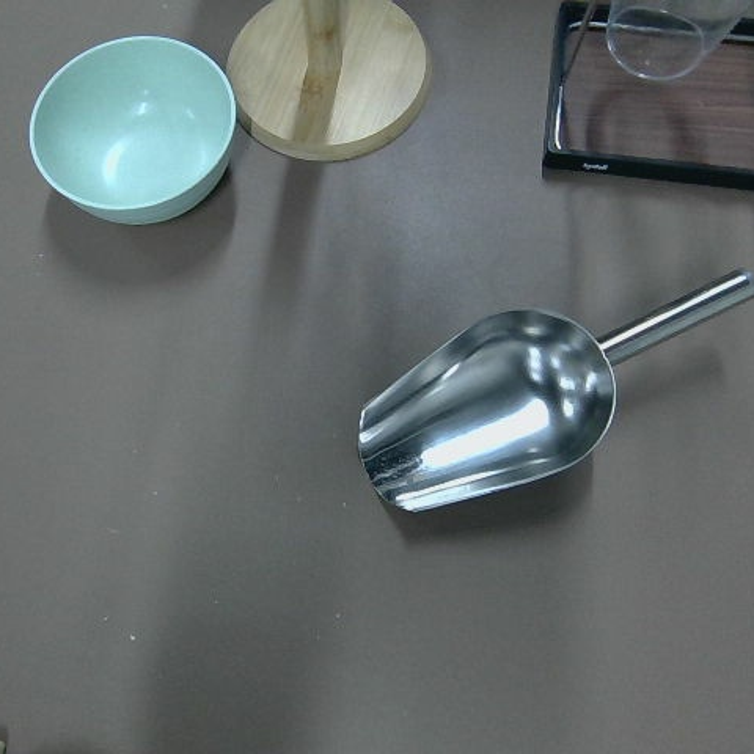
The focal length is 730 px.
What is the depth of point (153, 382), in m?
0.461
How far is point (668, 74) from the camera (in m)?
0.484
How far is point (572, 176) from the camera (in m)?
0.487
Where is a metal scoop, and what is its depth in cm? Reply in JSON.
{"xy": [508, 404], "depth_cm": 41.0}
